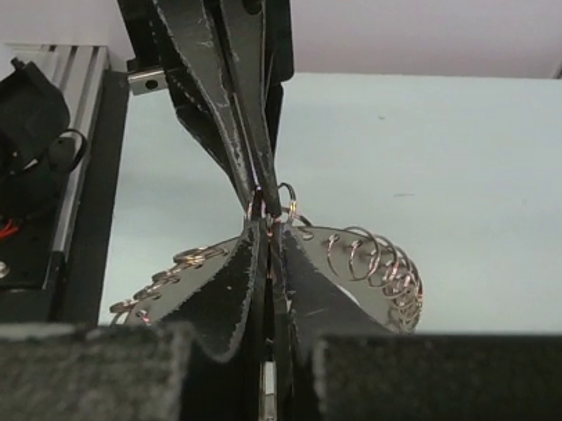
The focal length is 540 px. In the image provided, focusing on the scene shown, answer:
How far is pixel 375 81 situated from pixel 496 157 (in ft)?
0.66

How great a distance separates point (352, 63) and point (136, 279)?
1.631 feet

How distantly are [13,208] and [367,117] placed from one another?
0.43 metres

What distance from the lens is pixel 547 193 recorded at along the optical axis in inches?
25.33

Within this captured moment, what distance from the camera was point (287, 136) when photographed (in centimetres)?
66.0

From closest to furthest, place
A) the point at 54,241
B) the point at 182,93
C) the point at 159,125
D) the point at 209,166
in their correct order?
1. the point at 182,93
2. the point at 54,241
3. the point at 209,166
4. the point at 159,125

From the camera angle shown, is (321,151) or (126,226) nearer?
(126,226)

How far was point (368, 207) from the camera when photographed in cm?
59.4

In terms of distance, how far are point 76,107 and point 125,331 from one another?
67.9 centimetres

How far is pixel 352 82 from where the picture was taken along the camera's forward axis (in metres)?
0.76

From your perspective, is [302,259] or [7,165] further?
[7,165]

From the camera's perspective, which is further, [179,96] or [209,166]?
[209,166]

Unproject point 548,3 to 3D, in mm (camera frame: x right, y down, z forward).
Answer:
(400, -309, 787)

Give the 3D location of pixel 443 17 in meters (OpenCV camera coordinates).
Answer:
(0.241, -0.287, 0.785)

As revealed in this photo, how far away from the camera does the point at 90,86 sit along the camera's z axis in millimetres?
688

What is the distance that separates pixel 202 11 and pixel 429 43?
690 millimetres

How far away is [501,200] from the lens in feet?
2.06

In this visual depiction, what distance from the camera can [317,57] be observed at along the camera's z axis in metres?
0.81

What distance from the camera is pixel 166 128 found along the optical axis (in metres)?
0.65

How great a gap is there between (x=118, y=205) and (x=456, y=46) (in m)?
0.57

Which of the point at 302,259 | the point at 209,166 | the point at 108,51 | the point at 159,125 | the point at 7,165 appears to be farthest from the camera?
the point at 108,51

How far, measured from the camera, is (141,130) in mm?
645

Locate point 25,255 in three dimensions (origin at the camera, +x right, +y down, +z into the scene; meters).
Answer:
(-0.232, 0.040, 0.490)
